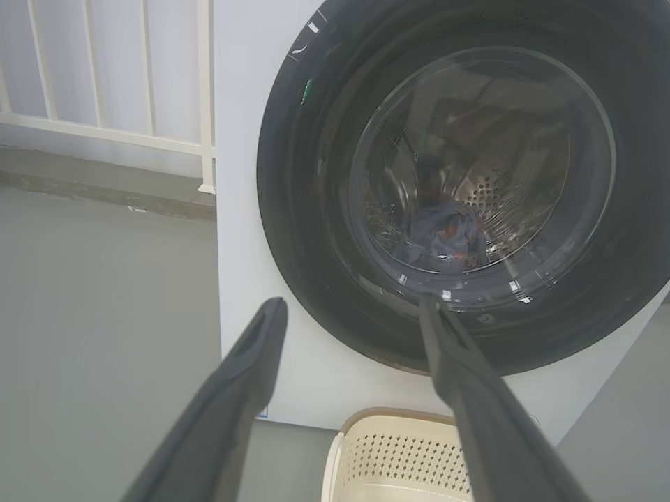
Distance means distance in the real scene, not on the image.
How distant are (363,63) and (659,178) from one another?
12.31 inches

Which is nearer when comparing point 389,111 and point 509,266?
point 389,111

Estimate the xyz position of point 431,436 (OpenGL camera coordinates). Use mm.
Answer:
(141, -270, -487)

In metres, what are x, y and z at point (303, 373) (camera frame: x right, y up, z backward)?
(-0.045, -0.182, -0.513)

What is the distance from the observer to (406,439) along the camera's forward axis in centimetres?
49.5

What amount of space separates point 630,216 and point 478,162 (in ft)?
0.561

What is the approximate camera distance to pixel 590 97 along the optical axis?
306 millimetres

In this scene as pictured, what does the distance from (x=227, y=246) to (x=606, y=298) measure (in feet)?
1.465

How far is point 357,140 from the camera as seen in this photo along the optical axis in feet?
1.173

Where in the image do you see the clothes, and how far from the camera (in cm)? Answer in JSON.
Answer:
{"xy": [443, 233], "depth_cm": 47.8}

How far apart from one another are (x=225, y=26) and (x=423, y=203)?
292 millimetres

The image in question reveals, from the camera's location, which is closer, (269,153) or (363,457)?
(269,153)

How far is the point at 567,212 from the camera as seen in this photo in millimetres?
386

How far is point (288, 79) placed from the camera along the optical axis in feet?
0.982

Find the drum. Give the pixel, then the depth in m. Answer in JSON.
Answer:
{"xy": [509, 188], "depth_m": 0.411}

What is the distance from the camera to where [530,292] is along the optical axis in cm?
41.3

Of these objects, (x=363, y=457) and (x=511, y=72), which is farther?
(x=363, y=457)

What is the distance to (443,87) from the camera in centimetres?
33.5

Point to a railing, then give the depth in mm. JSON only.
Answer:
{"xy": [91, 132], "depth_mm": 1107}

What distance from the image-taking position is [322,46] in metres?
0.285
